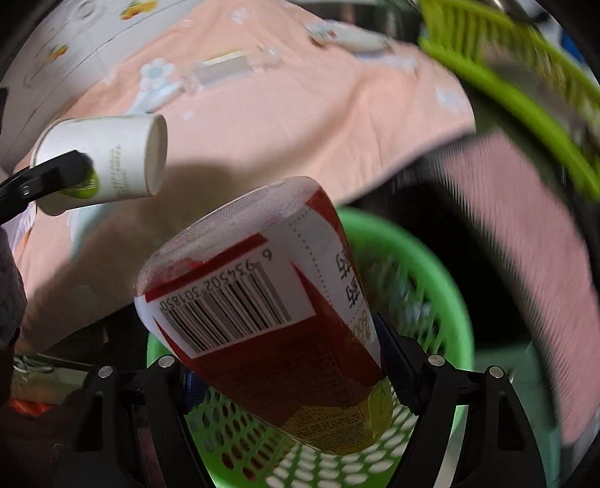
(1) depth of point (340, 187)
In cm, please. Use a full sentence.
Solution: Seen from the camera, point (340, 187) lies at a depth of 24.6 cm.
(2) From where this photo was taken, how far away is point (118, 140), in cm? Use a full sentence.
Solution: Measured from the camera, point (118, 140) is 8.0 cm away.
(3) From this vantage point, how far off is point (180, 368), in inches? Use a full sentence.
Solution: Point (180, 368) sits 2.7 in from the camera.
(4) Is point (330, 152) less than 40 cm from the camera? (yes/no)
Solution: Yes
